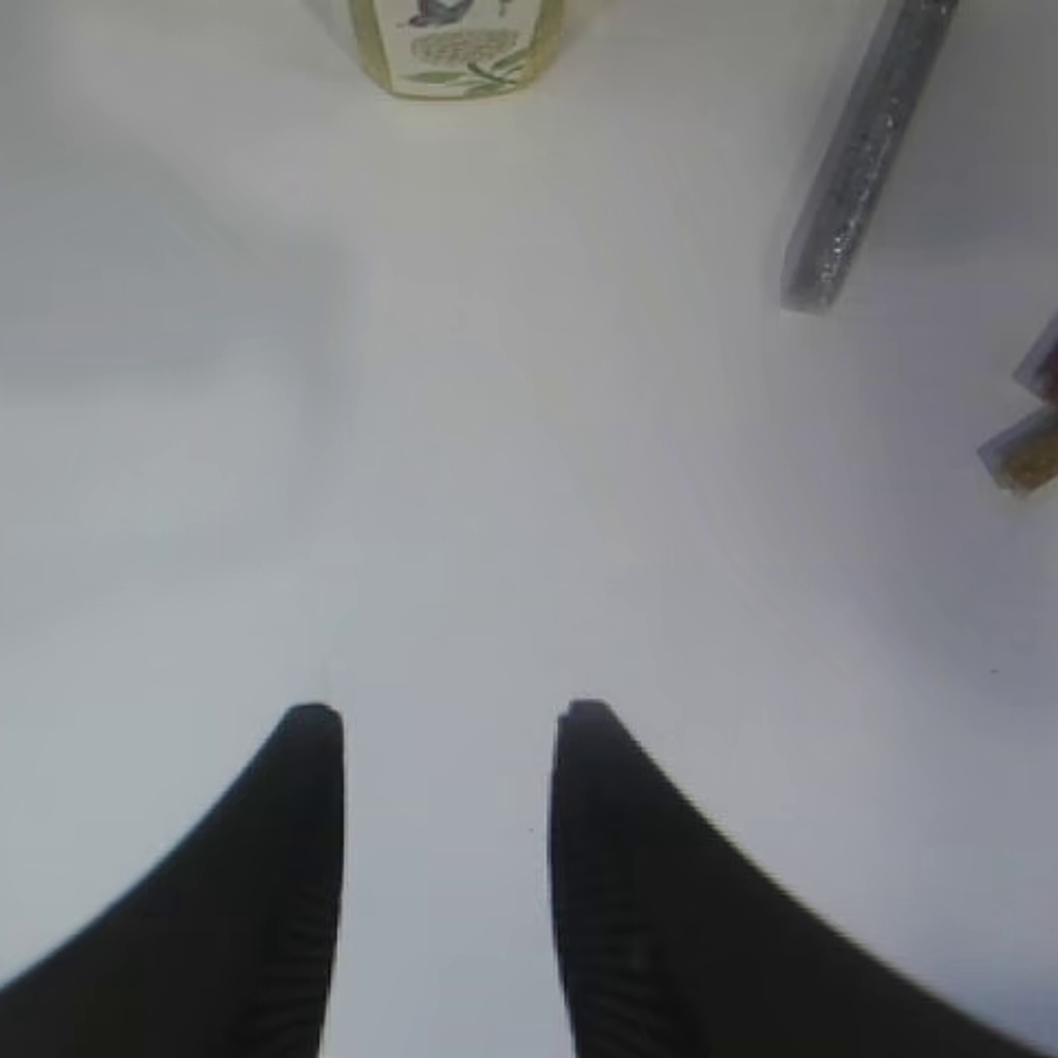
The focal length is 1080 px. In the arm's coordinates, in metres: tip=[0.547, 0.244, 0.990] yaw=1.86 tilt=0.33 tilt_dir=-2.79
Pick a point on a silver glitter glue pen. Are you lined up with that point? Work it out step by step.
Silver glitter glue pen: at (884, 100)
Spot straight below the gripper: (453, 579)
Error right in the image: about 0.127 m
Error up in the image: about 0.146 m
Image right, in the arm's axes = (cos(yaw), sin(yaw)) = (cos(1.86), sin(1.86)) = (-0.285, 0.958)
Image up, in the arm's axes = (-sin(yaw), cos(yaw)) = (-0.958, -0.285)
Move = error right * image right + error up * image up = 0.127 * (-0.285, 0.958) + 0.146 * (-0.958, -0.285) = (-0.176, 0.080) m
Goal = tip + move = (0.547, 0.244) + (-0.176, 0.080) = (0.371, 0.324) m
Length of the move = sqrt((-0.176)^2 + 0.080^2) = 0.193 m
Lined up (within 0.02 m)? 0.193 >= 0.02, so no
